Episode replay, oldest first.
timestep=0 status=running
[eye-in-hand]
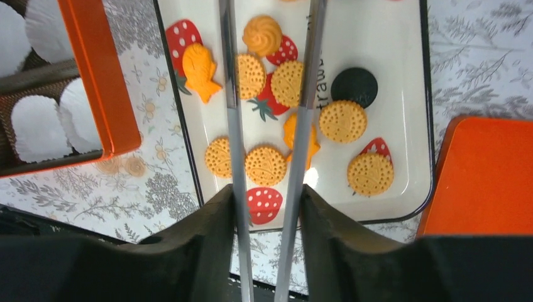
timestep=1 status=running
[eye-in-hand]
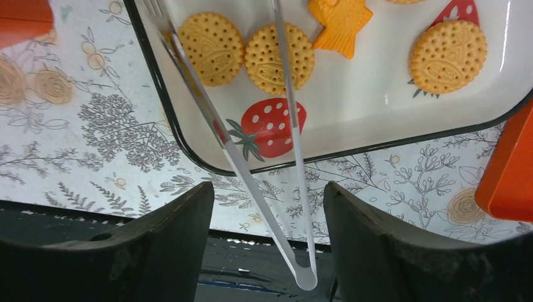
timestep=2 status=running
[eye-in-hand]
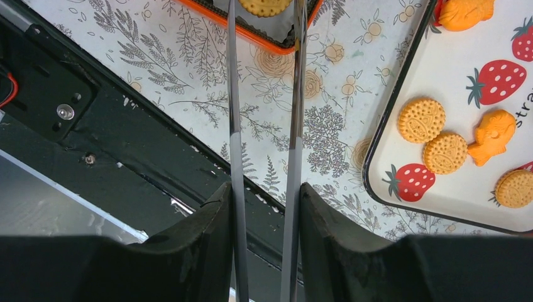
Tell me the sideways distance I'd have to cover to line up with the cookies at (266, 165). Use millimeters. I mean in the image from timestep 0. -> left by 2 mm
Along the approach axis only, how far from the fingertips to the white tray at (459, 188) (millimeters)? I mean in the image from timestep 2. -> 94 mm
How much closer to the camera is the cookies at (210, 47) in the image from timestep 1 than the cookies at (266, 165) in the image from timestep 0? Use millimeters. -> 127 mm
